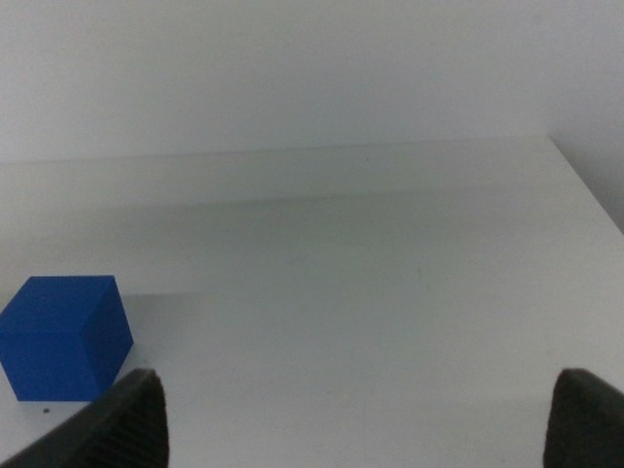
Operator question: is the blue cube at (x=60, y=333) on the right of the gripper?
No
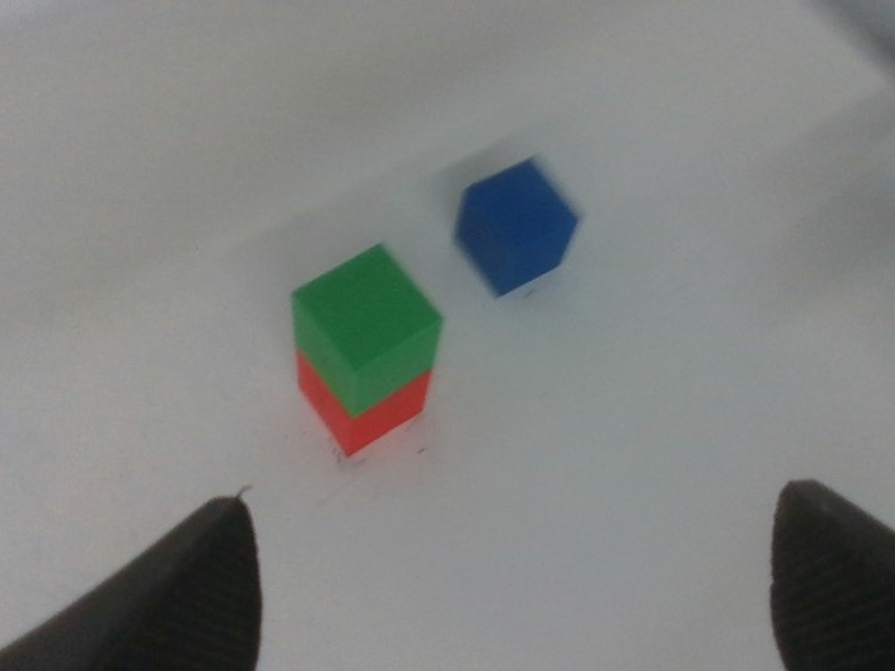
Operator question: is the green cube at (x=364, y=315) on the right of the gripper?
No
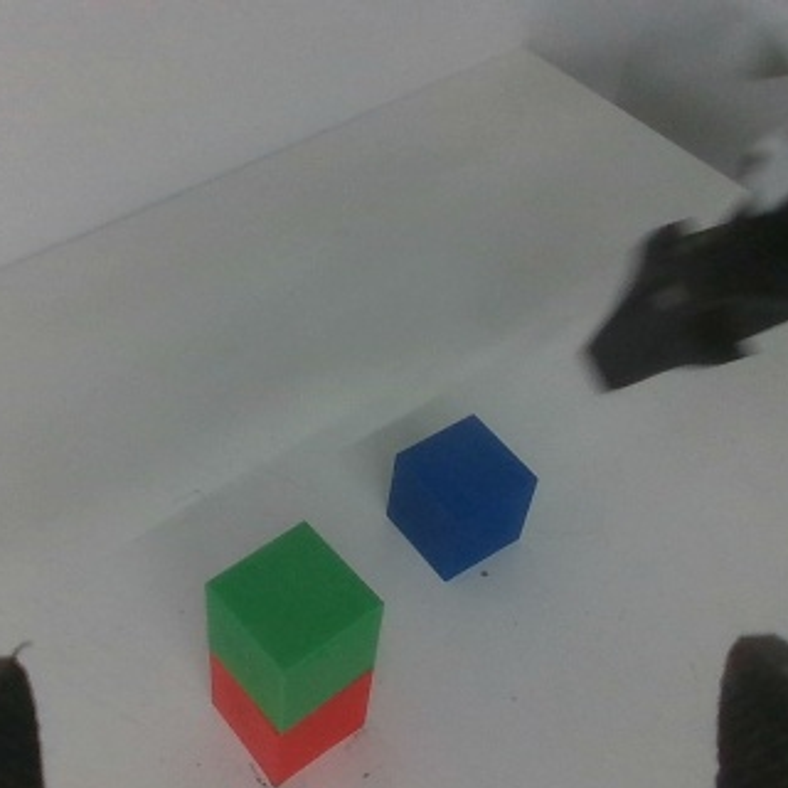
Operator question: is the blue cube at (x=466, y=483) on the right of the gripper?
Yes
